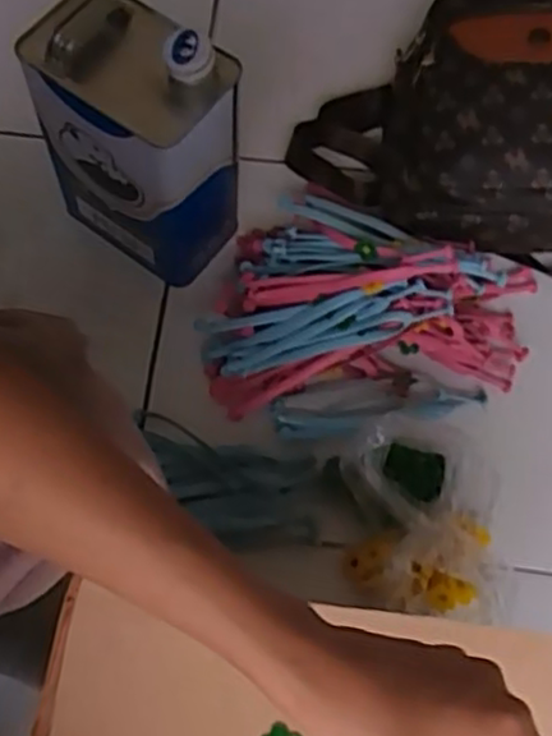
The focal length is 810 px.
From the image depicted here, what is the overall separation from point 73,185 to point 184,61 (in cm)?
21.4

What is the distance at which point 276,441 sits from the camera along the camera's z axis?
75.5 centimetres

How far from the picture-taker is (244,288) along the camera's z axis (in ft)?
2.482

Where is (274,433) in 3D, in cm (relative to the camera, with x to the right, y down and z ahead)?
(-0.5, 5.7, 75.7)

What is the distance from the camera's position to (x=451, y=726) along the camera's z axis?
1.034 ft

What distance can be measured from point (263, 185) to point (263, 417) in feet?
0.857

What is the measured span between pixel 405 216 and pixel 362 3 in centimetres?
43.2

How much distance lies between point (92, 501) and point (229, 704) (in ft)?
0.667

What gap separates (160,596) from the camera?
1.028 ft

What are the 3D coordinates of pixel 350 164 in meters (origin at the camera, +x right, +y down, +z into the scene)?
(0.077, -0.219, 0.858)

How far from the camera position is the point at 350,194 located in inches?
32.26

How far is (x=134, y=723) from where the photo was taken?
0.452 meters

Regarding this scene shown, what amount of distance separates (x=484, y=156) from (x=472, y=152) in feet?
0.038

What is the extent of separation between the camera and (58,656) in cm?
45.6

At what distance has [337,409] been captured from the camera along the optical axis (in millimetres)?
763

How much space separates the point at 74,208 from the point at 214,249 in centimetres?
14.8

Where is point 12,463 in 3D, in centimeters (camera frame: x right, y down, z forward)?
(-10.1, 3.5, 30.5)

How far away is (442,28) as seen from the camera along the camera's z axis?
761mm
